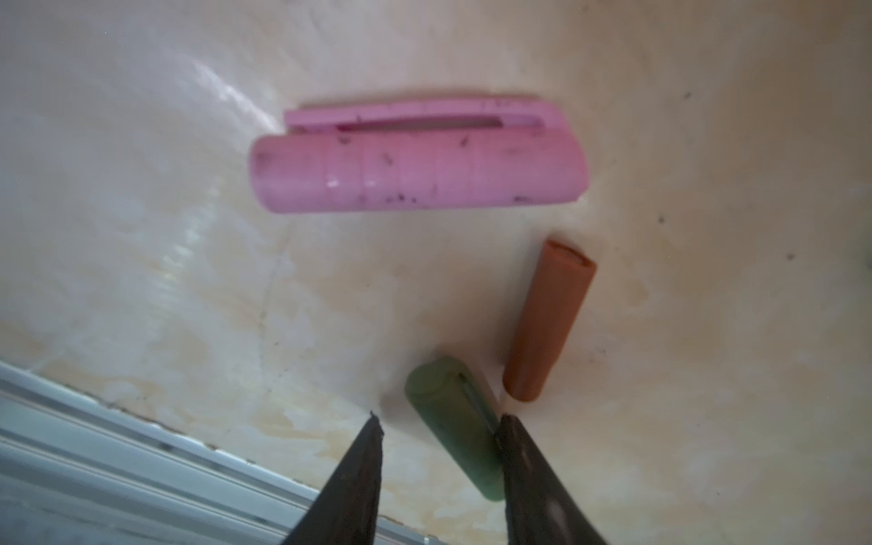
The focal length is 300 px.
Do you think the brown cap near (547, 320) is narrow enough for the gripper fingers if they open to 3 centimeters?
1) No
2) Yes
-> 2
How does the dark green cap near (457, 432) compare with the pink cap near (418, 165) in distance from the camera? Choose closer or farther.
1) closer
2) farther
-> 2
To put the dark green cap near (457, 432) at the pink cap near (418, 165), which way in the frame must it move? Choose up or down.
1) up
2) down
-> 1
In the camera's frame, what displacement brings the brown cap near (547, 320) to where the pink cap near (418, 165) is? Give left/right, up/down and forward/back.
1) 2.9 centimeters to the left; 2.9 centimeters down; 1.8 centimeters back
2) 2.9 centimeters to the left; 2.9 centimeters up; 1.8 centimeters back
3) 2.9 centimeters to the right; 2.9 centimeters up; 1.8 centimeters back
4) 2.9 centimeters to the right; 2.9 centimeters down; 1.8 centimeters back
-> 2
